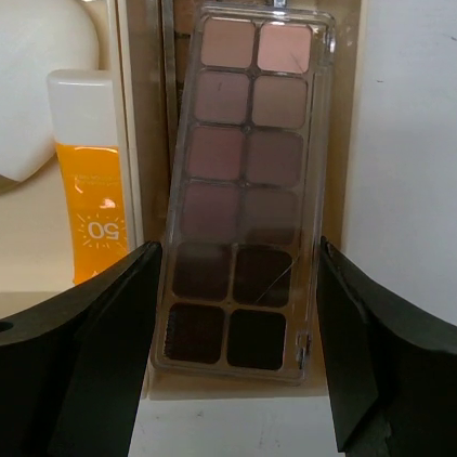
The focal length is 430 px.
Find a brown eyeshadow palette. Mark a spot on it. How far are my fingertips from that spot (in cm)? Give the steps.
Where the fingertips would meet: pixel (238, 250), depth ≈ 14.9 cm
Brown eyeshadow palette: pixel (250, 159), depth ≈ 14.2 cm
Forward = object depth - fingertip depth = 14.2 - 14.9 = -0.7 cm
Right of the fingertips ≈ 0.4 cm
Down from the fingertips ≈ -3.1 cm
Total distance = √(forward² + right² + down²) = √((-0.7)² + 0.4² + (-3.1)²) = 3.2 cm
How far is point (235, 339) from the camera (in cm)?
13.6
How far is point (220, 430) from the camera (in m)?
0.269
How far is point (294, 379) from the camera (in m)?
0.136
